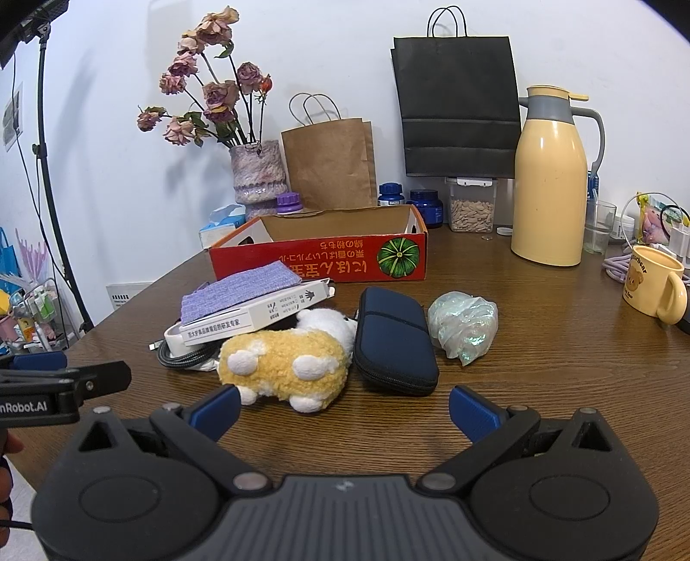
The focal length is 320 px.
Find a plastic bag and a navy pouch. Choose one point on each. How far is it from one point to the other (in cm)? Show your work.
Plastic bag: at (463, 322), depth ≈ 25.3 cm
Navy pouch: at (393, 353), depth ≈ 24.7 cm
Offset across the image ≈ 6.4 cm
Depth offset = 25.3 - 24.7 = 0.6 cm
Straight-line distance = sqrt(offset across the image^2 + depth offset^2) = sqrt(6.4^2 + 0.6^2) = 6.4 cm
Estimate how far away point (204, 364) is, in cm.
29.9
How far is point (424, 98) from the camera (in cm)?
53.5
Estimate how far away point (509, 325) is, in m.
0.326
